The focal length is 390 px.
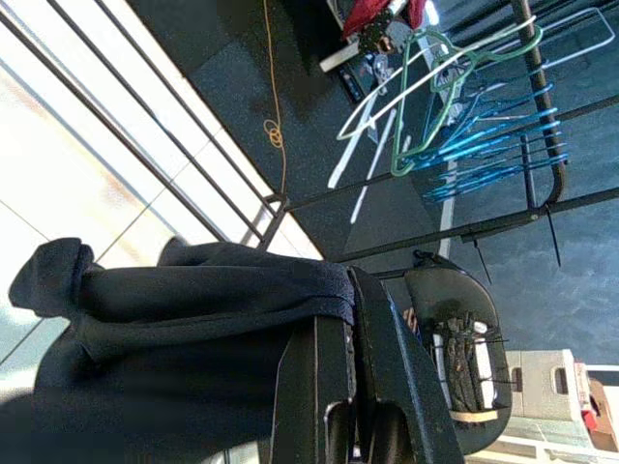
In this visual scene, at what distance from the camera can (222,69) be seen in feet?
4.084

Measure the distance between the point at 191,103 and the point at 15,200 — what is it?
0.532 meters

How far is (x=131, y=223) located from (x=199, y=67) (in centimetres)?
54.8

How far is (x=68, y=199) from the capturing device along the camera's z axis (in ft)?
2.681

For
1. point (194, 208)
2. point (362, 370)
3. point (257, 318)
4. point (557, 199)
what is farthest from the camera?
point (194, 208)

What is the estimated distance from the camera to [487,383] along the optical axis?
0.979 meters

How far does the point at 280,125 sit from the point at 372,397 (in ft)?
4.657

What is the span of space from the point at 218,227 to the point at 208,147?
0.790ft

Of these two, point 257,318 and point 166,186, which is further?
point 166,186

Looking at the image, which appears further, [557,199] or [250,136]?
[250,136]

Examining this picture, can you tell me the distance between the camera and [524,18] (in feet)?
2.043

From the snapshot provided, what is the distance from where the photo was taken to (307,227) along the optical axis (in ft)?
4.731

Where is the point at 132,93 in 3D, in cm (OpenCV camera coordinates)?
(-44.2, -33.2, 96.4)

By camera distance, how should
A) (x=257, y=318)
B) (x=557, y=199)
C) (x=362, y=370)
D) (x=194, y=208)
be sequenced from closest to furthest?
(x=362, y=370), (x=257, y=318), (x=557, y=199), (x=194, y=208)

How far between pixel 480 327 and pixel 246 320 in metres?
1.036

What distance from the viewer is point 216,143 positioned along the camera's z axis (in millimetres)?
1126

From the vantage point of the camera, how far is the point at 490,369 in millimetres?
992

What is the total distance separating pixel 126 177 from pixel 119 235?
5.57 inches

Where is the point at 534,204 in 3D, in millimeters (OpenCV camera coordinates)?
(476, -47, 819)

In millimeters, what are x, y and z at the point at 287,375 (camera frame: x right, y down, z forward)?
(-4, 28, 73)

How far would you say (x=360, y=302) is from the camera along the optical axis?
0.085 m

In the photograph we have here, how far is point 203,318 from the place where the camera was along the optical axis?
107 mm
